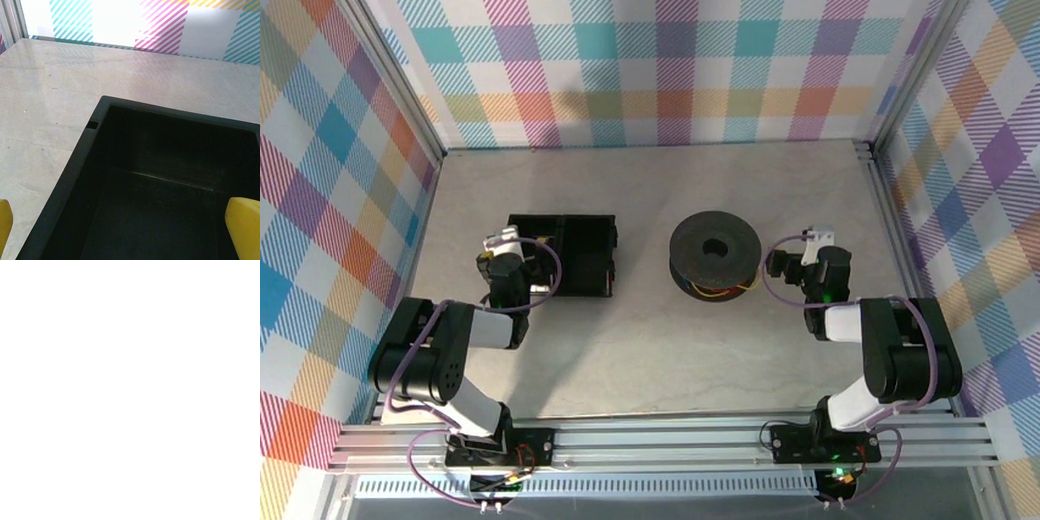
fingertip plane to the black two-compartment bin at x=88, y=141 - 5.3 centimetres
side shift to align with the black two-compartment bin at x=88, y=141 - 1.9 centimetres left
